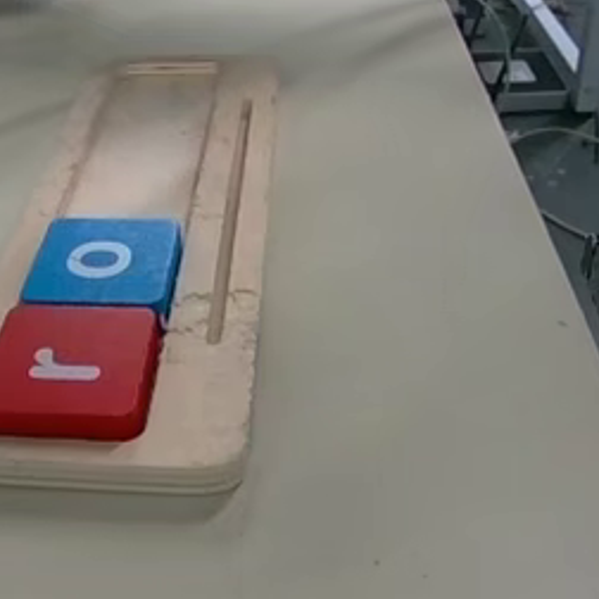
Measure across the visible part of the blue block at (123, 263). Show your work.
Real size ≈ 3.0 cm
Edge pixels: (40, 256), (177, 268)
Size in the image = √((177 - 40)² + (268 - 256)²) = 138 px
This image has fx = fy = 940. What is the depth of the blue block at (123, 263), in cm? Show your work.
Distance = focal length × real size / size in the image = 940 × 3.0 / 138 = 20.4 cm
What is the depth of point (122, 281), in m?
0.193
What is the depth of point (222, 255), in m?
0.207
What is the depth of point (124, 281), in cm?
19.3
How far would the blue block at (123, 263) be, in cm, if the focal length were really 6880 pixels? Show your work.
Distance = focal length × real size / size in the image = 6880 × 3.0 / 138 = 149.6 cm
